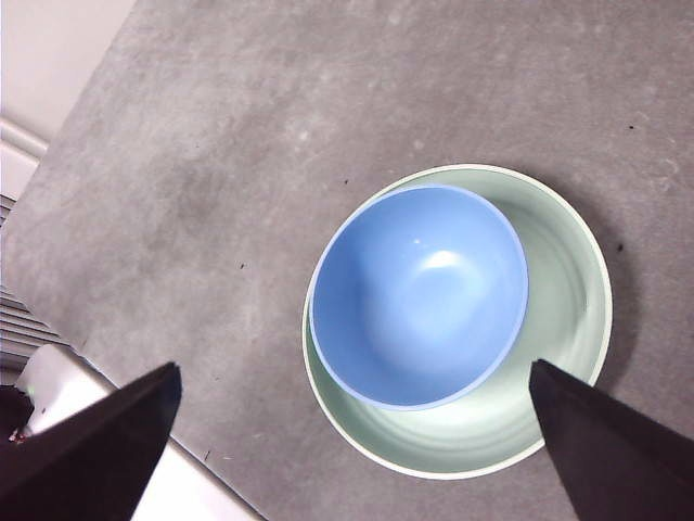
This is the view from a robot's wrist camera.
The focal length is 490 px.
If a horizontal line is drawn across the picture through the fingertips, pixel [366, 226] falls above it.
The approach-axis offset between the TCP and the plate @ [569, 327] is 151 millimetres.
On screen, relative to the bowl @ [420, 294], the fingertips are lower.
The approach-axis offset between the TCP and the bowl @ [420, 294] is 206 millimetres.
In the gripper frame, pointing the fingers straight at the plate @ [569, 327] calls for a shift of 125 millimetres right and 70 millimetres down.
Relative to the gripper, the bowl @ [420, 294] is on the right.
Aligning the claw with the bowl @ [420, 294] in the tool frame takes 45 millimetres right and 75 millimetres down.
